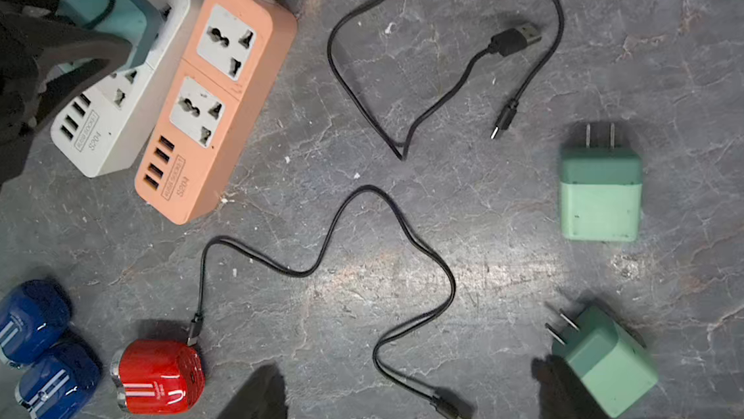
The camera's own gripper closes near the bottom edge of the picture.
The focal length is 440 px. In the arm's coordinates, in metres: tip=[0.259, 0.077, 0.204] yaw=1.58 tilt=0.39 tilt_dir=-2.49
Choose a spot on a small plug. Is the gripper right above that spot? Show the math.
Small plug: at (519, 37)
Where the gripper would land: (483, 188)
Offset right in the image ~ 0.019 m
Offset up in the image ~ 0.087 m
Image right, in the arm's axes = (cos(yaw), sin(yaw)) = (cos(1.58), sin(1.58)) = (-0.009, 1.000)
Image up, in the arm's axes = (-sin(yaw), cos(yaw)) = (-1.000, -0.009)
Move = offset right * image right + offset up * image up = 0.019 * (-0.009, 1.000) + 0.087 * (-1.000, -0.009) = (-0.087, 0.018) m
Goal = tip + move = (0.259, 0.077) + (-0.087, 0.018) = (0.172, 0.095) m
Distance to move = sqrt((-0.087)**2 + 0.018**2) = 0.089 m
Lined up (within 0.02 m)? 0.089 >= 0.02, so no
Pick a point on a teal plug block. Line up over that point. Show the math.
Teal plug block: at (611, 363)
Where the gripper would land: (483, 188)
Offset right in the image ~ 0.078 m
Offset up in the image ~ -0.088 m
Image right, in the arm's axes = (cos(yaw), sin(yaw)) = (cos(1.58), sin(1.58)) = (-0.009, 1.000)
Image up, in the arm's axes = (-sin(yaw), cos(yaw)) = (-1.000, -0.009)
Move = offset right * image right + offset up * image up = 0.078 * (-0.009, 1.000) + (-0.088) * (-1.000, -0.009) = (0.087, 0.079) m
Goal = tip + move = (0.259, 0.077) + (0.087, 0.079) = (0.346, 0.156) m
Distance to move = sqrt(0.087**2 + 0.079**2) = 0.118 m
Lined up already (within 0.02 m)? 0.118 >= 0.02, so no
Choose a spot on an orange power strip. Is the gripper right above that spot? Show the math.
Orange power strip: at (243, 31)
Where the gripper would land: (483, 188)
Offset right in the image ~ -0.147 m
Offset up in the image ~ 0.092 m
Image right, in the arm's axes = (cos(yaw), sin(yaw)) = (cos(1.58), sin(1.58)) = (-0.009, 1.000)
Image up, in the arm's axes = (-sin(yaw), cos(yaw)) = (-1.000, -0.009)
Move = offset right * image right + offset up * image up = -0.147 * (-0.009, 1.000) + 0.092 * (-1.000, -0.009) = (-0.091, -0.148) m
Goal = tip + move = (0.259, 0.077) + (-0.091, -0.148) = (0.168, -0.071) m
Distance to move = sqrt((-0.091)**2 + (-0.148)**2) = 0.174 m
Lined up (within 0.02 m)? 0.174 >= 0.02, so no
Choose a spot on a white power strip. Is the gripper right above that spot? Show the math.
White power strip: at (103, 127)
Where the gripper would land: (483, 188)
Offset right in the image ~ -0.266 m
Offset up in the image ~ 0.032 m
Image right, in the arm's axes = (cos(yaw), sin(yaw)) = (cos(1.58), sin(1.58)) = (-0.009, 1.000)
Image up, in the arm's axes = (-sin(yaw), cos(yaw)) = (-1.000, -0.009)
Move = offset right * image right + offset up * image up = -0.266 * (-0.009, 1.000) + 0.032 * (-1.000, -0.009) = (-0.030, -0.266) m
Goal = tip + move = (0.259, 0.077) + (-0.030, -0.266) = (0.229, -0.189) m
Distance to move = sqrt((-0.030)**2 + (-0.266)**2) = 0.268 m
Lined up (within 0.02 m)? 0.268 >= 0.02, so no
